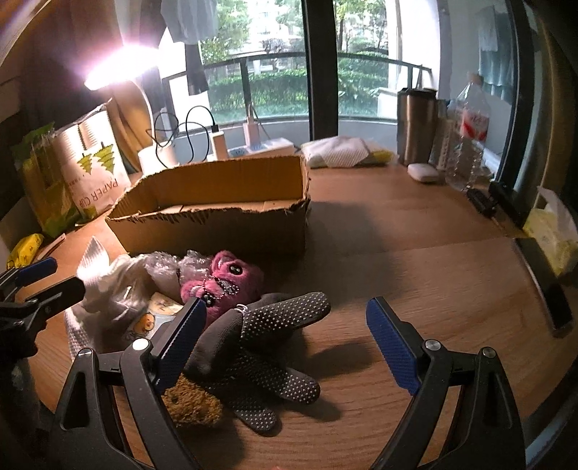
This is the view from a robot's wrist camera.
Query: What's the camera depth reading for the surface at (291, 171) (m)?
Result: 0.30
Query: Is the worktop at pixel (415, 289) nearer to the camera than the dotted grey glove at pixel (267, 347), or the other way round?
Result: dotted grey glove
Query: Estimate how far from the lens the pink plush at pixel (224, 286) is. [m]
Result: 0.18
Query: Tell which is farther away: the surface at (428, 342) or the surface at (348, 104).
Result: surface at (348, 104)
